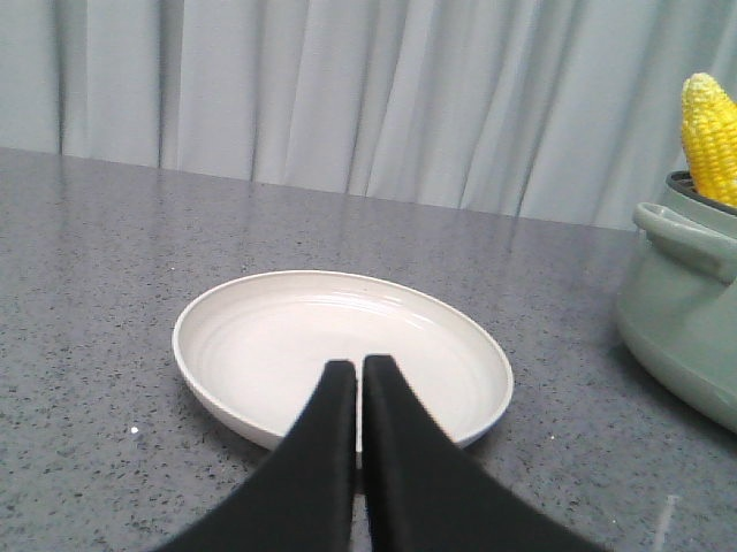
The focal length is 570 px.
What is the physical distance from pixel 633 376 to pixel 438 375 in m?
0.158

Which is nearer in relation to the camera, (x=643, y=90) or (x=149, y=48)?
(x=149, y=48)

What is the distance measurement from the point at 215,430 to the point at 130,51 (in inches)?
22.38

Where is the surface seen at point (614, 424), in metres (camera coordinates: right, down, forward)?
(0.159, 0.106, 0.353)

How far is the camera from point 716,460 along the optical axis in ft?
1.096

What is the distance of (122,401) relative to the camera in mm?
306

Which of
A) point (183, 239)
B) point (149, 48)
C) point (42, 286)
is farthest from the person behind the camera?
point (149, 48)

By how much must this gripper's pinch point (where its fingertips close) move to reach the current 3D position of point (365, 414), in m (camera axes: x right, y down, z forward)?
(0.002, -0.002, -0.021)

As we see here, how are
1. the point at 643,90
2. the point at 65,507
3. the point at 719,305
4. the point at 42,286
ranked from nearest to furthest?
the point at 65,507 → the point at 719,305 → the point at 42,286 → the point at 643,90

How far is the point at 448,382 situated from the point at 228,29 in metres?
0.538

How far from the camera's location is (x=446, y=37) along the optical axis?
0.726 meters

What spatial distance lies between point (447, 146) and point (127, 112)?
419 millimetres

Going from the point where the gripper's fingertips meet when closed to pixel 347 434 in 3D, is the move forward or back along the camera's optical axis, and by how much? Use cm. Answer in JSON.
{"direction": "back", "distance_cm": 3.4}

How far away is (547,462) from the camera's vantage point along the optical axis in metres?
0.310

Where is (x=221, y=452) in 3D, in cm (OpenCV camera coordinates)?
(-6.4, 9.8, 28.0)

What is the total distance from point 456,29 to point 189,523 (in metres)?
0.655

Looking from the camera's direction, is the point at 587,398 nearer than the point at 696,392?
No

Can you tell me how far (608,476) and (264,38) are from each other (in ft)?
2.045

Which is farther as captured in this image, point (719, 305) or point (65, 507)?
point (719, 305)

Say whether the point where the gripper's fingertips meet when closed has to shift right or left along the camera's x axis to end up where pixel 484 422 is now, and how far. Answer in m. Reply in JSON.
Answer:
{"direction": "right", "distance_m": 0.065}

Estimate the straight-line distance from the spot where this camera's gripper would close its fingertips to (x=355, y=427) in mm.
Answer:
30

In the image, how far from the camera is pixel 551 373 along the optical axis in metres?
0.401

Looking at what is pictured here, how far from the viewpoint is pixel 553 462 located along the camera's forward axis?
1.020 ft

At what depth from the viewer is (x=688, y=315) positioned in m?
0.353

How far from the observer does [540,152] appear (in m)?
0.780

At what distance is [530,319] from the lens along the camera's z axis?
48.4 centimetres

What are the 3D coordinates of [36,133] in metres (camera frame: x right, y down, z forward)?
(-0.407, -0.151, 0.739)
